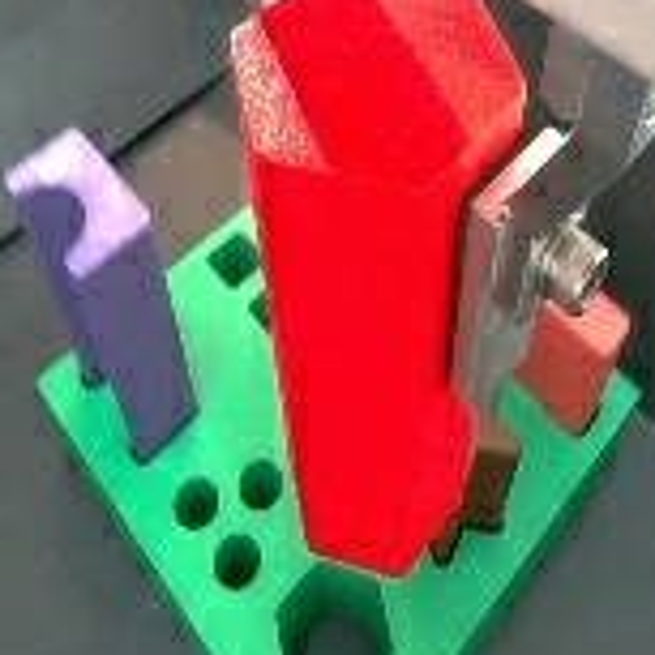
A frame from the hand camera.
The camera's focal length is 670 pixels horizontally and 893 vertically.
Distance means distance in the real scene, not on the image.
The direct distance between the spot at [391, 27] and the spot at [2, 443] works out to 36.1 cm.
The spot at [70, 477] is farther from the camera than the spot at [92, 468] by 5.5 cm.
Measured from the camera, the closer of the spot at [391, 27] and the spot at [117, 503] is the spot at [391, 27].
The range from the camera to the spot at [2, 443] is 40.3 cm.
